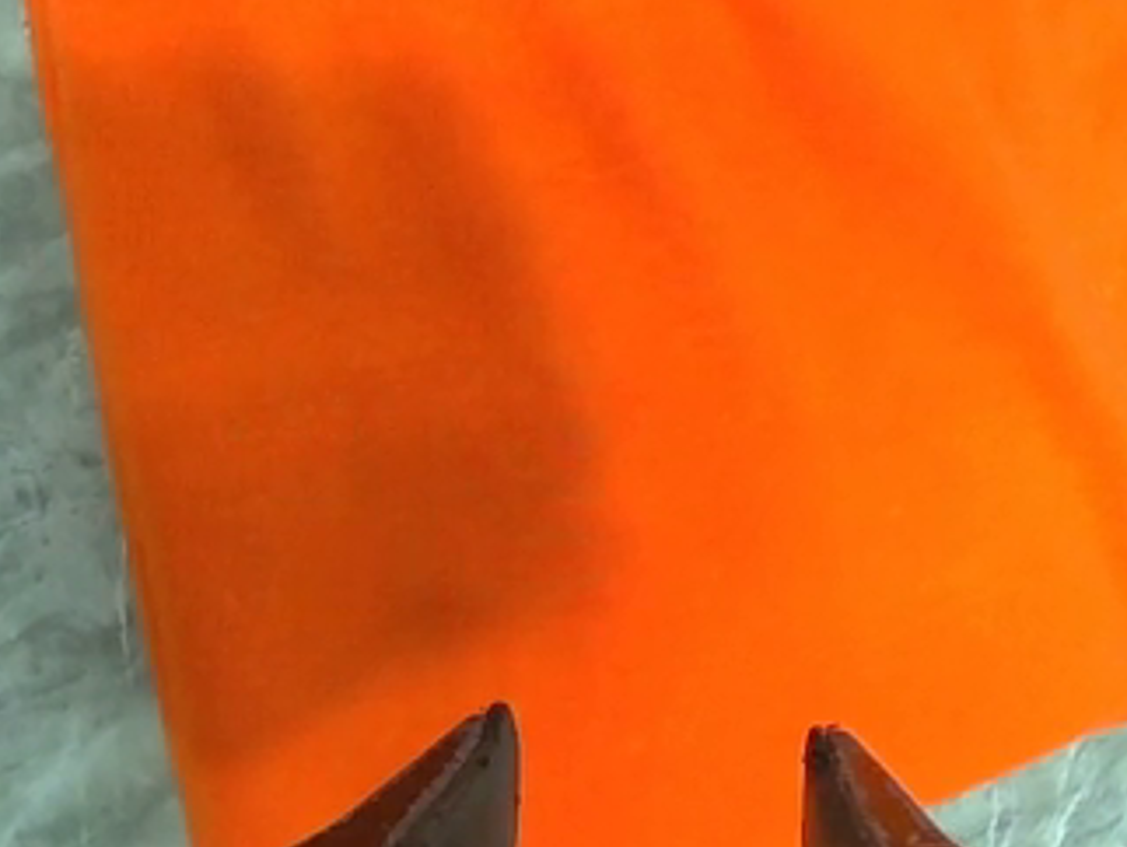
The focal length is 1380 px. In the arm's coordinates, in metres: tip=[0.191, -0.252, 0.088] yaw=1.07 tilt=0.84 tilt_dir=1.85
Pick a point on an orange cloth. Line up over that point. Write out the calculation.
Orange cloth: at (659, 187)
Going straight down, the gripper lands at: (393, 592)
Gap right in the picture ≈ 0.046 m
Gap up in the picture ≈ 0.056 m
Picture right, in the arm's axes = (cos(yaw), sin(yaw)) = (cos(1.07), sin(1.07)) = (0.480, 0.877)
Picture up, in the arm's axes = (-sin(yaw), cos(yaw)) = (-0.877, 0.480)
Move = gap right × picture right + gap up × picture up = 0.046 × (0.480, 0.877) + 0.056 × (-0.877, 0.480) = (-0.027, 0.067) m
New position = tip + move = (0.191, -0.252) + (-0.027, 0.067) = (0.164, -0.185) m
Length of the move = √((-0.027)² + 0.067²) = 0.072 m
Lined up before the move (within 0.02 m)? 0.072 ≥ 0.02, so no
